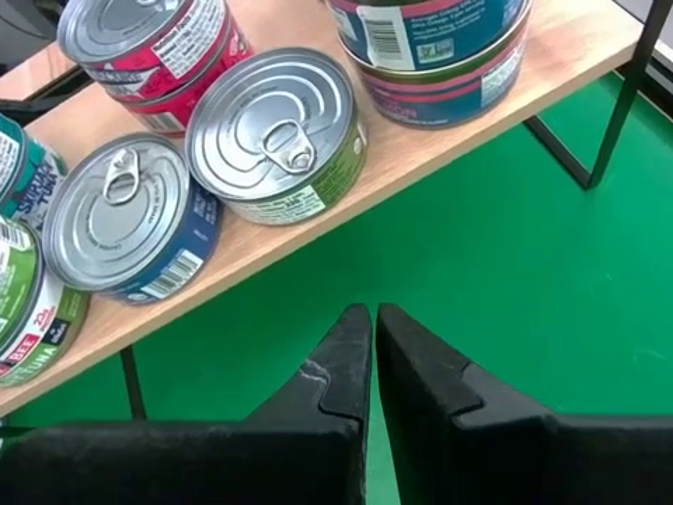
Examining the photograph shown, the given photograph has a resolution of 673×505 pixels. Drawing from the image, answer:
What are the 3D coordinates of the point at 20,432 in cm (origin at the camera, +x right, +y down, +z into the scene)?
(-18.8, 10.7, 26.9)

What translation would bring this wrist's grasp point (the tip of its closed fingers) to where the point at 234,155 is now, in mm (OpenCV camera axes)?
(-58, -64, 105)

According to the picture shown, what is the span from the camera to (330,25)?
0.268 meters

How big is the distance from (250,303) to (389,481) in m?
0.177

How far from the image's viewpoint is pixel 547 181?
35.2 cm

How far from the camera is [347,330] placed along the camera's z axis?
0.291 feet

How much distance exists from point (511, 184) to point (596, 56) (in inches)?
6.14

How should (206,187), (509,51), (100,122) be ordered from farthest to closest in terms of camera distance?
(100,122)
(206,187)
(509,51)

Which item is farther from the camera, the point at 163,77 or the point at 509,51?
the point at 163,77

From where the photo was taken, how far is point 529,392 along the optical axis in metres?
0.303

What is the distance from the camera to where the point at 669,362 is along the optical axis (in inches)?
11.14

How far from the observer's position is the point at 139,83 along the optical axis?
0.752 ft

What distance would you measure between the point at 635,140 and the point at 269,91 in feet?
0.939

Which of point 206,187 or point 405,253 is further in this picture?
point 405,253

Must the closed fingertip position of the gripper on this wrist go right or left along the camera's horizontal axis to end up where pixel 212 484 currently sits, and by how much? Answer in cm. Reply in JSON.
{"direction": "left", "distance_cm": 2.0}

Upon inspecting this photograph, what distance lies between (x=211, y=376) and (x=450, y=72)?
30.0 centimetres

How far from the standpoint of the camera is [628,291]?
305 millimetres

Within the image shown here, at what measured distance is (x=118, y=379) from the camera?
40.2 centimetres

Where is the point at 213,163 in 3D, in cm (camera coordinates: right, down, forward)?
(-5.8, -4.2, 21.5)

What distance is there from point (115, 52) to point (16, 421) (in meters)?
0.373

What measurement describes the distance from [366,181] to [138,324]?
0.450 feet

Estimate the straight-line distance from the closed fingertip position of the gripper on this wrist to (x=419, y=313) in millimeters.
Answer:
241

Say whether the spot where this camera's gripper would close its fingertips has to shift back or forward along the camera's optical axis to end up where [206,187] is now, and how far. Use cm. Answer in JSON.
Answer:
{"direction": "forward", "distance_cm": 10.2}

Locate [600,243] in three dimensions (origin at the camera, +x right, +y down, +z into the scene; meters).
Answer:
(0.188, -0.007, 0.323)

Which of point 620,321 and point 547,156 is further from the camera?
point 547,156

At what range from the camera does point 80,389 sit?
1.344 ft

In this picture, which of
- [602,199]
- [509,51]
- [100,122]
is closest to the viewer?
[509,51]
